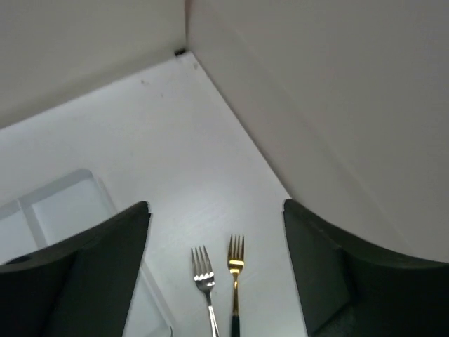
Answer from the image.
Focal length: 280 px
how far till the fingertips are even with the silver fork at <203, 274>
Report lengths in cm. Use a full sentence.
The gripper's remaining advance to be level with the silver fork at <203, 274> is 6.1 centimeters.
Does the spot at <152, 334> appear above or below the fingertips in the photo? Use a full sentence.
The spot at <152, 334> appears below the fingertips in the photo.
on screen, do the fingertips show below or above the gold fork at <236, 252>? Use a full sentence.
The fingertips appear above the gold fork at <236, 252> in the camera image.
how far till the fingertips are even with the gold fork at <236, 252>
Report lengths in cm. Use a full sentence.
The gripper's remaining advance to be level with the gold fork at <236, 252> is 9.2 centimeters.
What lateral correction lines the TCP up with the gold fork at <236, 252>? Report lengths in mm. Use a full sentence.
The horizontal offset in the image from the tool tip to the gold fork at <236, 252> is 21 millimeters to the right.
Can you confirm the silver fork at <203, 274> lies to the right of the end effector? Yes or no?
No.
